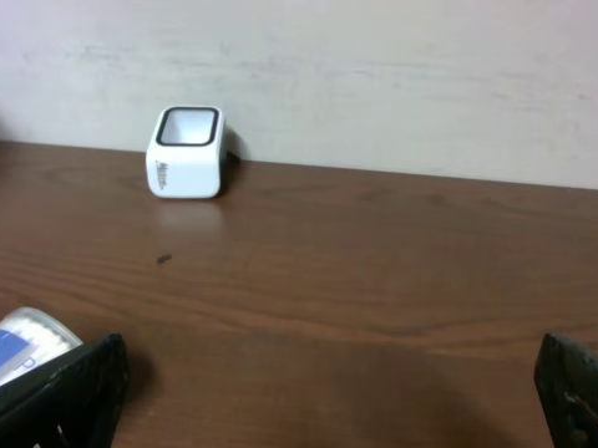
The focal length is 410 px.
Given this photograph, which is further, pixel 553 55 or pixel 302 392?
pixel 553 55

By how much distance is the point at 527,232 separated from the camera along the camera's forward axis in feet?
1.520

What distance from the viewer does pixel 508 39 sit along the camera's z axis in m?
0.495

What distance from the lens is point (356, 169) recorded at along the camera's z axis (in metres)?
0.616

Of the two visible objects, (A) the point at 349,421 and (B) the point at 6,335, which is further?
(A) the point at 349,421

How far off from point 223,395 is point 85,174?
43.8 cm

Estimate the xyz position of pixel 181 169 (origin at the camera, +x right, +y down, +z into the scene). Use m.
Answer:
(-0.143, -0.066, 0.506)

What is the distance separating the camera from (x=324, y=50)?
0.543 m

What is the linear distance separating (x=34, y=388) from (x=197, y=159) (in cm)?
44.8

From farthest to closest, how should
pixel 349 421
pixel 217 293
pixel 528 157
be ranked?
pixel 528 157, pixel 217 293, pixel 349 421

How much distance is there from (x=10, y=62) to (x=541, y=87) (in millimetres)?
768

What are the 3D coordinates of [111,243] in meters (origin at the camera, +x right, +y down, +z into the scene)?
(-0.197, 0.020, 0.440)

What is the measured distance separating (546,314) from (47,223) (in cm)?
52.6

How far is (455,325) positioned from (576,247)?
21.6 cm

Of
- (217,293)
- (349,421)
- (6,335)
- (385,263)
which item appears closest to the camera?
(6,335)

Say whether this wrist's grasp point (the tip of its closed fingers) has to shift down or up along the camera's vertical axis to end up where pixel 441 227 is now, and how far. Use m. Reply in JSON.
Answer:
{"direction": "up", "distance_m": 0.031}

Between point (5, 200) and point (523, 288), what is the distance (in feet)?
1.969

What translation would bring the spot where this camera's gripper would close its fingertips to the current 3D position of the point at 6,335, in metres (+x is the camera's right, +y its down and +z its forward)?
(-0.166, 0.027, 0.137)

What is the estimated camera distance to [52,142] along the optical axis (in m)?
0.691

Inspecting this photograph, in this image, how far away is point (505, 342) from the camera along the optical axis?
0.317 meters

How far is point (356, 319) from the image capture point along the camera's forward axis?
34.3 cm

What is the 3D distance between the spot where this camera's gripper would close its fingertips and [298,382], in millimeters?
209

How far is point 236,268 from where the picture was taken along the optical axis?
1.325 feet

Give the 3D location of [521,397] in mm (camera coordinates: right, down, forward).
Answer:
(157, 123, 273)

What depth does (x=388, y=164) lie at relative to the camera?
1.985ft

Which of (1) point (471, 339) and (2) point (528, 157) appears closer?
(1) point (471, 339)

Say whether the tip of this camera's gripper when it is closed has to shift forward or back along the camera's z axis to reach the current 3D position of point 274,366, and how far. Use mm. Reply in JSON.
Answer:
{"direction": "forward", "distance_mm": 207}
